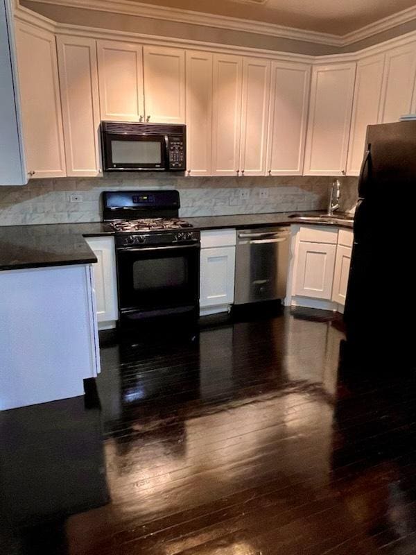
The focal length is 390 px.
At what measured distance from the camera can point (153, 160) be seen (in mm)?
3475

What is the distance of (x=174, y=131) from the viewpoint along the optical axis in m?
3.47

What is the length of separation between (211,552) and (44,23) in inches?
136

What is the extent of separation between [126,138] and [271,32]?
1.91 metres

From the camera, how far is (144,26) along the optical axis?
3.43 metres

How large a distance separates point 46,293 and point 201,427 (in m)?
1.19

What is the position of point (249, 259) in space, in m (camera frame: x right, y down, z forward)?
(0.41, -0.18, 3.83)

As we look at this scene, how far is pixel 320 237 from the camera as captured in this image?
3.92 meters

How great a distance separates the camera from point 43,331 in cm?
236

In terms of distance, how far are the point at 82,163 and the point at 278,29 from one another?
2.38m

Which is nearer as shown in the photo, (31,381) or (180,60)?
(31,381)

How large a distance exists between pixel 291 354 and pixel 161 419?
4.18 ft

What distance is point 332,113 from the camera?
13.0 feet

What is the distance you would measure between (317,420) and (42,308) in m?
1.76

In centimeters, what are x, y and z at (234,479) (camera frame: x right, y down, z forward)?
(12, 96, 188)

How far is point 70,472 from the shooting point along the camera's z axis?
6.22ft

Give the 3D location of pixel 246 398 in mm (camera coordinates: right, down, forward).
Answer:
(248, 780, 2529)

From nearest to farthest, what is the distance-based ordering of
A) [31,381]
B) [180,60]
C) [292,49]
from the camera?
[31,381]
[180,60]
[292,49]

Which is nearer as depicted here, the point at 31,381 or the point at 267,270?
the point at 31,381

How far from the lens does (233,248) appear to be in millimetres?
3725

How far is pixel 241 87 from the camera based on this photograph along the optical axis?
3.69 m

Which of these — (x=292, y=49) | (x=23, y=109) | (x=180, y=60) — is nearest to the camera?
(x=23, y=109)

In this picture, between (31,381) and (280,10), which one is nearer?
(31,381)
